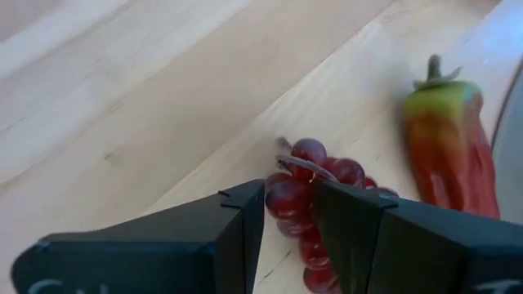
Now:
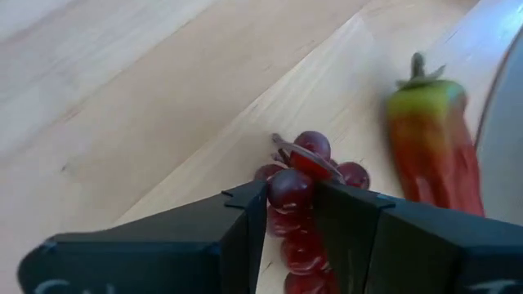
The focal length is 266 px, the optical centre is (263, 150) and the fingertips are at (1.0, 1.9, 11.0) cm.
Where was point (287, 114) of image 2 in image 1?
[304, 117]
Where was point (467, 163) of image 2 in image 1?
[481, 162]
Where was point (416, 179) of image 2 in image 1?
[431, 176]
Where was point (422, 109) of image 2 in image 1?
[438, 109]
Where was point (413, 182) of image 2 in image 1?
[428, 179]
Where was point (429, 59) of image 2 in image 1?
[445, 60]
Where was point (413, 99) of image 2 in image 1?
[429, 99]
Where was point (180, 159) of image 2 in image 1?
[202, 156]
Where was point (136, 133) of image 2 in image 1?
[167, 129]
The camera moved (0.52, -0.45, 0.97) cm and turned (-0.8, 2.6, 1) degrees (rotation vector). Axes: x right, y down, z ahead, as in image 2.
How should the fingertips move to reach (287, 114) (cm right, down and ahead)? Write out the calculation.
Match in image 1: (304, 117)
Lens distortion: small
Without the rotation = (304, 117) rotated by (0.8, -2.6, -1) degrees = (291, 113)
Parallax in x = 291 - 287 = 4 px, too small to triangulate
Depth: about 14.6 cm
Right of the camera = (x - centre x) * depth / focal length = (287 - 263) * 14.6 / 266 = 1.3 cm
Down from the camera = (y - centre y) * depth / focal length = (114 - 150) * 14.6 / 266 = -2.0 cm
From the fingertips = (right, down, depth) - fingertips = (1.3, -2.0, 14.6) - (1.0, 1.9, 11.0) = (0.3, -3.9, 3.6) cm
Between the fingers? no
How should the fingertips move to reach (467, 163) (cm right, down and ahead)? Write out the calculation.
Match in image 1: (481, 162)
Lens distortion: small
Without the rotation = (481, 162) rotated by (0.8, -2.6, -1) degrees = (462, 154)
Parallax in y = 154 - 163 = -9 px, too small to triangulate
Depth: about 14.9 cm
Right of the camera: about 11.6 cm
Down from the camera: about 0.8 cm
From the fingertips = (right, down, depth) - fingertips = (11.6, 0.8, 14.9) - (1.0, 1.9, 11.0) = (10.6, -1.1, 3.9) cm
Between the fingers? no
